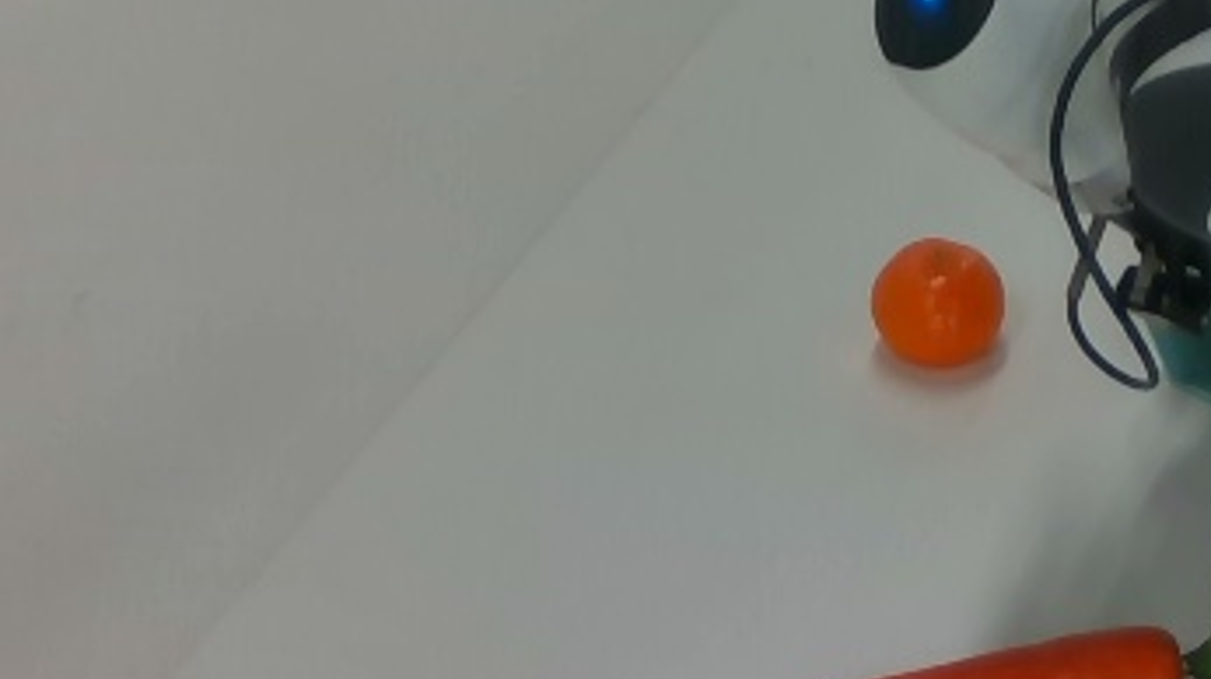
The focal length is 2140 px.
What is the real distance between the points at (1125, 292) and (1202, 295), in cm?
5.9
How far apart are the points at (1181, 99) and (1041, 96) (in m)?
0.081
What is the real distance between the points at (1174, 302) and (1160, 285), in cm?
1.1
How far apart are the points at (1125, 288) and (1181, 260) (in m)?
0.046
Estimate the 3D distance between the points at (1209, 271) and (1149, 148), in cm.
26.1
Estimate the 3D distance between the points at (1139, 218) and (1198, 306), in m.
0.100
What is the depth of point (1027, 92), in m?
0.888
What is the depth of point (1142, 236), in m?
1.057
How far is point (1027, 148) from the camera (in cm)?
93.1
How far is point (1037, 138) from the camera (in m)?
0.920
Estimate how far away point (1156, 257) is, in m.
1.067
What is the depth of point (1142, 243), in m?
1.073
